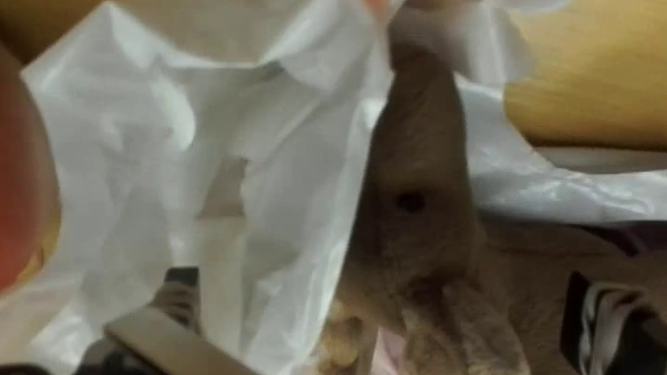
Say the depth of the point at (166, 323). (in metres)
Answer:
About 0.119 m
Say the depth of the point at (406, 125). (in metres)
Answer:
About 0.177 m
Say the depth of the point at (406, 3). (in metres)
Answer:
About 0.173 m
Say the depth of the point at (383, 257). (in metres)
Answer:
About 0.181 m
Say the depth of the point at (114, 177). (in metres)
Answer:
About 0.164 m
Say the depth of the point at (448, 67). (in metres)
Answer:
About 0.180 m
